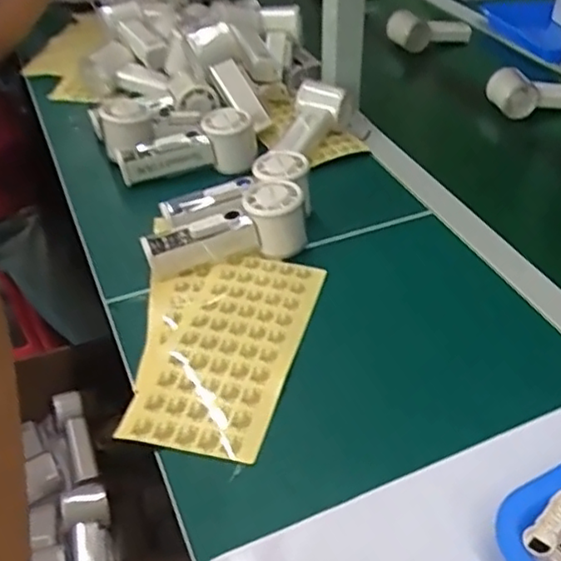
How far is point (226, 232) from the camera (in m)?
0.563
